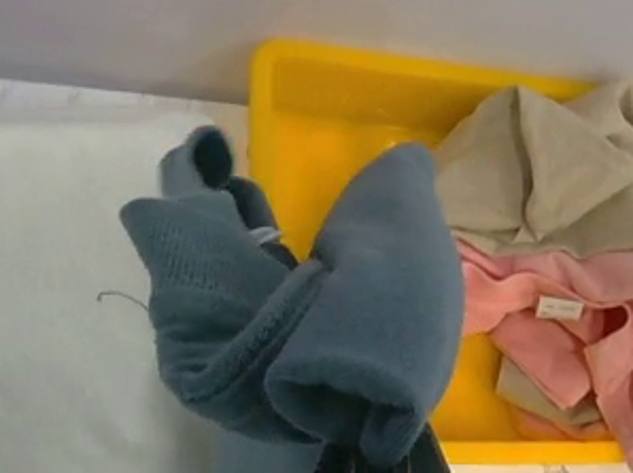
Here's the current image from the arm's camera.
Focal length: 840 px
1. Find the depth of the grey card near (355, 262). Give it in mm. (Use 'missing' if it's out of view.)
missing
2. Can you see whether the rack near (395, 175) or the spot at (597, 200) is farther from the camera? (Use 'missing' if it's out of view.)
missing
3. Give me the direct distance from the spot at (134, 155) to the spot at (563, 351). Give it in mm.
267 mm
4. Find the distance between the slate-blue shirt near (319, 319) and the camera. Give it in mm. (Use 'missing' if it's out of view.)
129 mm
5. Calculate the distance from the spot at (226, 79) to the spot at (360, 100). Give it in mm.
84 mm
